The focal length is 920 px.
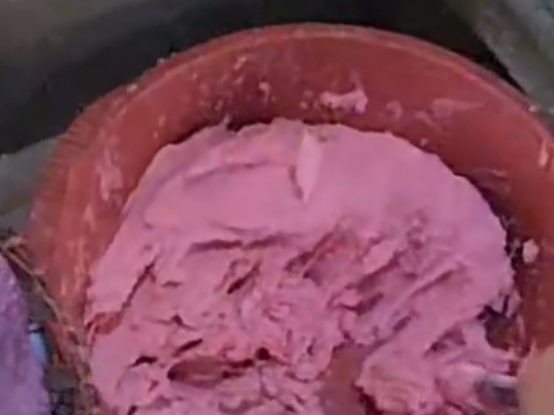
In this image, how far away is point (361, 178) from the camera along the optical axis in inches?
27.72

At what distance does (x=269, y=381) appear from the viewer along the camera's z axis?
694 mm

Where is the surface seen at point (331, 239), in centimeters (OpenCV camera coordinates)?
(3.8, 2.3, 67.7)

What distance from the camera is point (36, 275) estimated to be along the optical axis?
0.482 metres

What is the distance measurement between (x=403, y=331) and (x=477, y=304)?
0.185 ft

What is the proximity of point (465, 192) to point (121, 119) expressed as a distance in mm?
261

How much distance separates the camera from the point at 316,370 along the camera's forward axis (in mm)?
694

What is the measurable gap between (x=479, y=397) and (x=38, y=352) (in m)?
0.286

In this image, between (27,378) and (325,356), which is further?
(325,356)

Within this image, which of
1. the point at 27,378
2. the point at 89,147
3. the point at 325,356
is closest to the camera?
the point at 27,378

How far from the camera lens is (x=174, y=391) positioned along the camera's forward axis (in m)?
0.657

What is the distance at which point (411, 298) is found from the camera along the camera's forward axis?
711 mm

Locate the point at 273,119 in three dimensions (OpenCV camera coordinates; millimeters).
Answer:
(-3, -69, 736)

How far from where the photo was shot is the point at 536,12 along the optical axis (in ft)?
2.109

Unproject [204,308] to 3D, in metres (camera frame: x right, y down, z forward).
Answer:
(-0.052, 0.073, 0.659)

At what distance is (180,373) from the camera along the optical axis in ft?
2.225

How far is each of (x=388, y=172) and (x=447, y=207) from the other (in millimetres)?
50

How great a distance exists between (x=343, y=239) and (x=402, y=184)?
0.223 feet

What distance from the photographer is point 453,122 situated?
27.56 inches

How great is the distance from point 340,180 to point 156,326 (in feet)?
0.577

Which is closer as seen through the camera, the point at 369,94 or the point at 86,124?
the point at 86,124

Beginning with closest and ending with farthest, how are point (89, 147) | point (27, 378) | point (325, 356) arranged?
point (27, 378)
point (89, 147)
point (325, 356)
